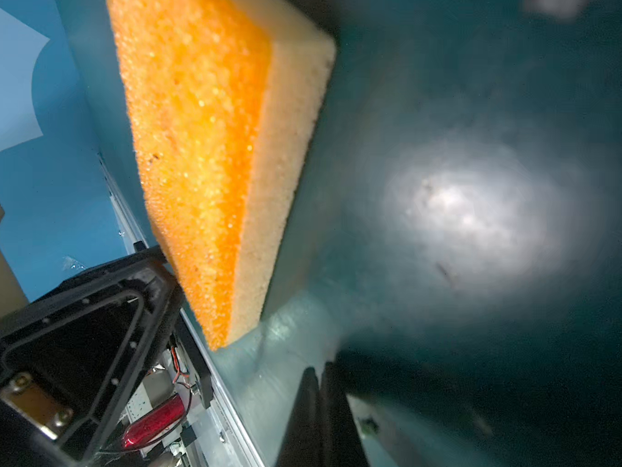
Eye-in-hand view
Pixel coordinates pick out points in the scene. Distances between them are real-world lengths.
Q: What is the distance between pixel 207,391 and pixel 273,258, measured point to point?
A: 26 cm
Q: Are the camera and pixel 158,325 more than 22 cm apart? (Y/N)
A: N
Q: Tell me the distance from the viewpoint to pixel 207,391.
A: 30 cm
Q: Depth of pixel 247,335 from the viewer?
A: 16 cm
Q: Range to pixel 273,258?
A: 9 cm
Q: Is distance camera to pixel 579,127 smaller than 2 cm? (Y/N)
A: N
